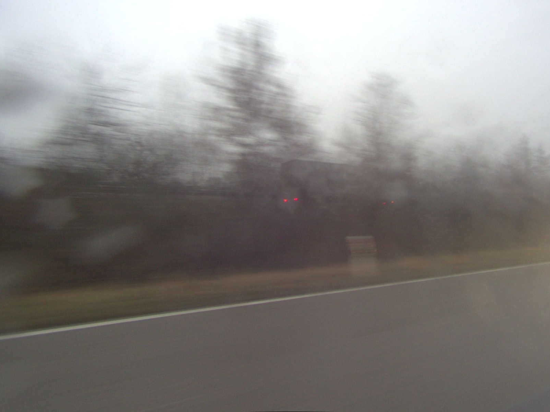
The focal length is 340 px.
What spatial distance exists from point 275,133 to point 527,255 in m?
9.45

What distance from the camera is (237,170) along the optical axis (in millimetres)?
10696

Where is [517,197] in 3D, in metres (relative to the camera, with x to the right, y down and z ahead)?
(13.50, -0.42, 18.09)

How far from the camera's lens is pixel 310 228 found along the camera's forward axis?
38.0 ft

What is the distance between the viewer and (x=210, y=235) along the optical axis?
36.4ft

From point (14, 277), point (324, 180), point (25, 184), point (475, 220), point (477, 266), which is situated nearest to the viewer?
point (14, 277)

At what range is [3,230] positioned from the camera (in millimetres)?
7735

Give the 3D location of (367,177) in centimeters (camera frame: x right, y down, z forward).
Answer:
(472, -140, 1700)

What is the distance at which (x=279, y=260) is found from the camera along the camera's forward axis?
36.1ft

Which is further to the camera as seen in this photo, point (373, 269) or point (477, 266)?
point (477, 266)

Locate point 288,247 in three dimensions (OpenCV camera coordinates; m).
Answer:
(0.47, 1.32, 11.07)

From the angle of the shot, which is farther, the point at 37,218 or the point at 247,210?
the point at 247,210

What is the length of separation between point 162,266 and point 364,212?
8.20 metres

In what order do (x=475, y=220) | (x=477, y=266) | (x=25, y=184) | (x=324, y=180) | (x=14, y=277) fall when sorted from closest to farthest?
(x=14, y=277), (x=477, y=266), (x=25, y=184), (x=324, y=180), (x=475, y=220)

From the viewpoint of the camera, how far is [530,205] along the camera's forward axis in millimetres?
18871

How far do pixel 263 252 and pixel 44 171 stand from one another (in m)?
6.17

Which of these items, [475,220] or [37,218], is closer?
[37,218]

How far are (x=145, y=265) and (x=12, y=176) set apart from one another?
365 centimetres

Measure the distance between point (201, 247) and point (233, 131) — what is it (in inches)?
171

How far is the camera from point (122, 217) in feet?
29.7

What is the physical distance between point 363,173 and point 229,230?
6434 mm

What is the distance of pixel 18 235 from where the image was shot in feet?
26.0

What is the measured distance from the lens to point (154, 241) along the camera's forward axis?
381 inches
